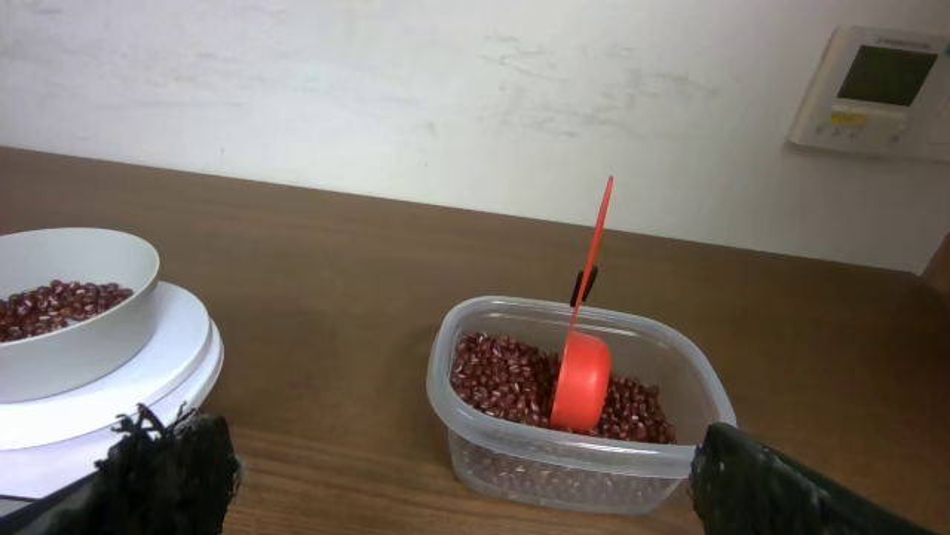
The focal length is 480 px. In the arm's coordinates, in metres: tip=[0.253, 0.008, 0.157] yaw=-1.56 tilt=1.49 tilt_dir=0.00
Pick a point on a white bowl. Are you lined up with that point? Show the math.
White bowl: at (57, 361)
Where the gripper would land if lowered vertically: below the picture
Offset right in the picture ≈ -0.193 m
Offset up in the picture ≈ 0.112 m
Picture right, in the arm's axes = (cos(yaw), sin(yaw)) = (cos(-1.56), sin(-1.56)) = (0.011, -1.000)
Picture up, in the arm's axes = (-sin(yaw), cos(yaw)) = (1.000, 0.011)
Move = offset right × picture right + offset up × picture up = -0.193 × (0.011, -1.000) + 0.112 × (1.000, 0.011) = (0.110, 0.194) m
Target = tip + move = (0.253, 0.008) + (0.110, 0.194) = (0.363, 0.202) m
Length of the move = √(0.110² + 0.194²) = 0.223 m
Lined up (within 0.02 m)? 0.223 ≥ 0.02, so no
